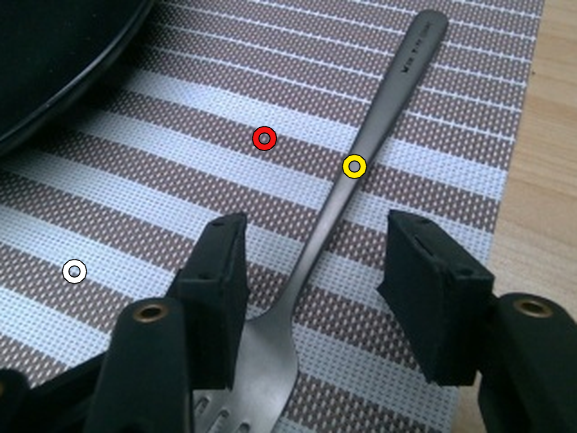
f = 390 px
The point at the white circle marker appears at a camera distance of 11.6cm.
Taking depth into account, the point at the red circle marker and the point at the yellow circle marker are 3.2cm apart.
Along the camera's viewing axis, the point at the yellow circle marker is 12.3cm out.
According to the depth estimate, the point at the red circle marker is 13.3cm from the camera.
